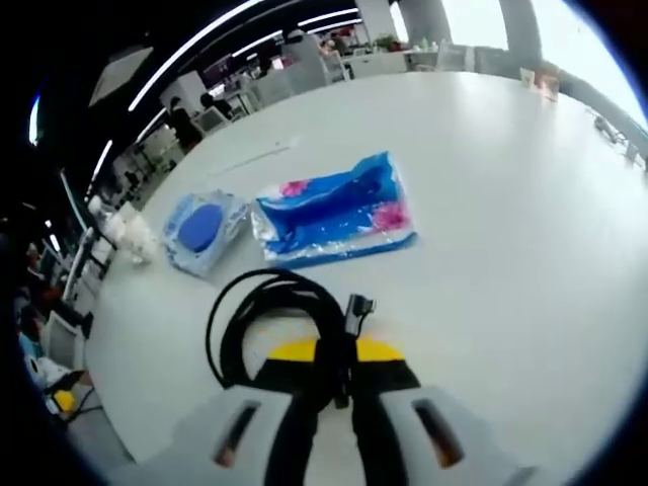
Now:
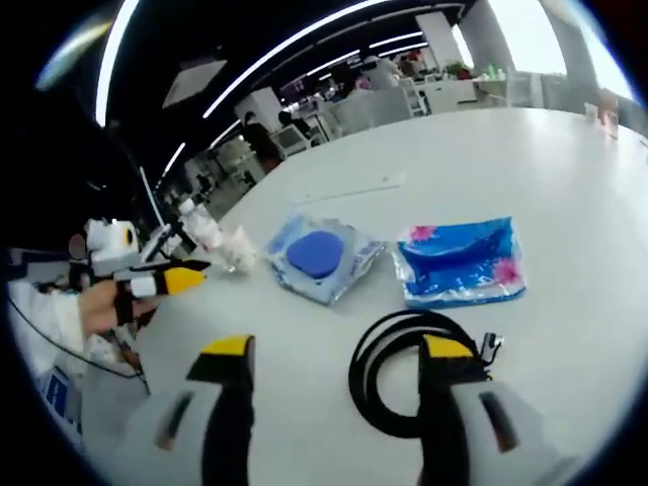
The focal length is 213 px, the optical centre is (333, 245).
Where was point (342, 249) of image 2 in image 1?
[221, 218]
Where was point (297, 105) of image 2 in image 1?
[222, 87]
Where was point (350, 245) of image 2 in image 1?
[226, 212]
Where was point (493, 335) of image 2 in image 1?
[360, 298]
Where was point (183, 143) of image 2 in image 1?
[110, 140]
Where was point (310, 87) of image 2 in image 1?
[233, 67]
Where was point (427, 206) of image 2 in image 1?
[310, 162]
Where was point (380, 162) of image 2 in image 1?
[278, 129]
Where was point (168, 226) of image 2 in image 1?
[90, 229]
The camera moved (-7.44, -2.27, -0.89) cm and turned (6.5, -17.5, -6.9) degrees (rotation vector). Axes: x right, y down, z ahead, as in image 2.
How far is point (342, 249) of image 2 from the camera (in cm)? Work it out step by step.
Match in image 1: (221, 218)
Lens distortion: too large to triangulate
Depth by eye ≈ 29.1 cm
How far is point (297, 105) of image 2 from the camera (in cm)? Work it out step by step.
Match in image 1: (222, 87)
Lens distortion: too large to triangulate
Depth by eye ≈ 300.6 cm
